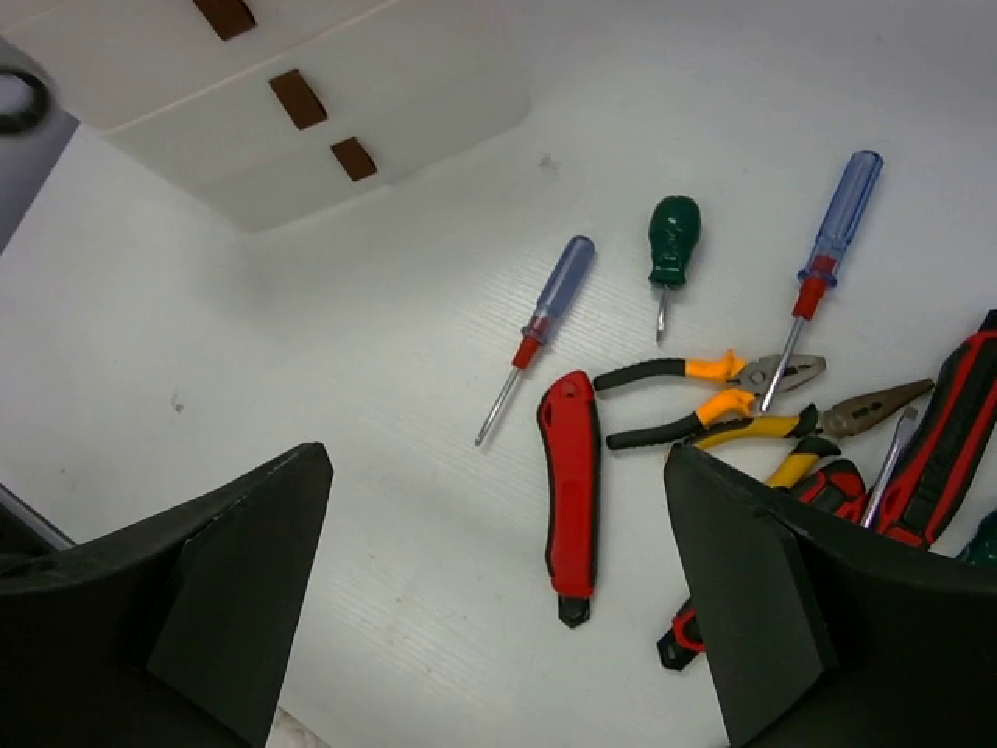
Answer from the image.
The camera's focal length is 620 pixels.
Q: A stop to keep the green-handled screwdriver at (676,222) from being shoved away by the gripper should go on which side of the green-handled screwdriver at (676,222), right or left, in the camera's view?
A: right
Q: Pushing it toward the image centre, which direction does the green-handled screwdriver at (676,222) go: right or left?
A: left
